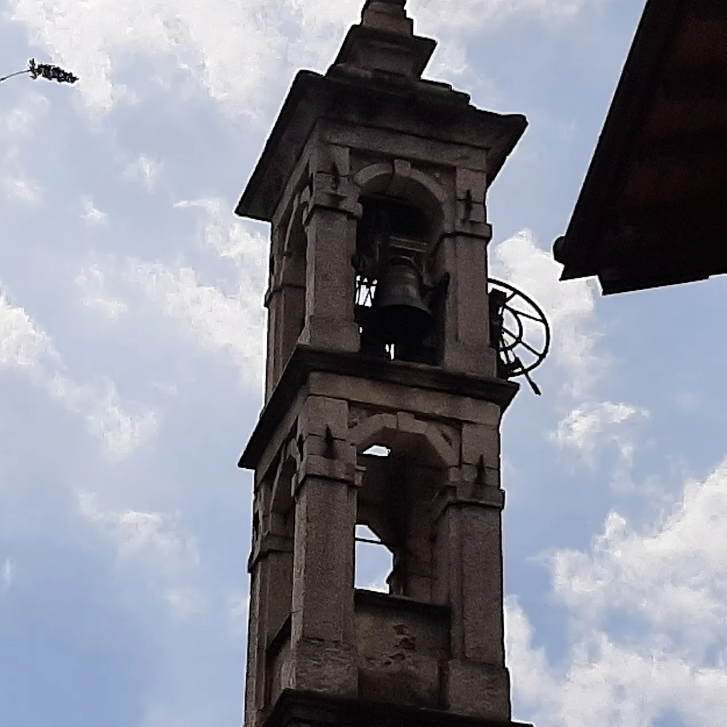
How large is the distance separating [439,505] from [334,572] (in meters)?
1.30

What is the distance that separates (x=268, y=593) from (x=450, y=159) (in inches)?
159

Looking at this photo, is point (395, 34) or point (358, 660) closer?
point (358, 660)

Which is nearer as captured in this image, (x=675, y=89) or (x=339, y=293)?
(x=675, y=89)

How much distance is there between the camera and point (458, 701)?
640 inches

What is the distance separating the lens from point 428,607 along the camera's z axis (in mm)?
16827

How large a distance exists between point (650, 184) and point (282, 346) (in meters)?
8.46

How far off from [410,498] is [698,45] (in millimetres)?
8941

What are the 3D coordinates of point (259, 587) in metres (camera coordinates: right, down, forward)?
(-0.82, 1.75, 17.59)

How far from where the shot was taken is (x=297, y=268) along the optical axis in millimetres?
18960

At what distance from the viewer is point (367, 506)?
1810 centimetres

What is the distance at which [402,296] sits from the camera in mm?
17799

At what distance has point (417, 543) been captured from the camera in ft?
58.1

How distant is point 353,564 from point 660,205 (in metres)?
6.90

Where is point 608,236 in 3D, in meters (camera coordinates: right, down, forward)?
(1.15, -0.60, 10.60)

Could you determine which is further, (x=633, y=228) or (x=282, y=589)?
(x=282, y=589)

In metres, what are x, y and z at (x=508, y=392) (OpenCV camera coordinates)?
(1.15, 0.23, 17.86)

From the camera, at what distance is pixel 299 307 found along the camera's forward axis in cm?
1885

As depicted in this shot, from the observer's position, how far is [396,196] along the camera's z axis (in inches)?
747

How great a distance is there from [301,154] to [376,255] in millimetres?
1113

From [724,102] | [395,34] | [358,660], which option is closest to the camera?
[724,102]

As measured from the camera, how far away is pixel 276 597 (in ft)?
57.1

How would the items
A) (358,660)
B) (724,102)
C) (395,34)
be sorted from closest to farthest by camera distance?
(724,102) < (358,660) < (395,34)
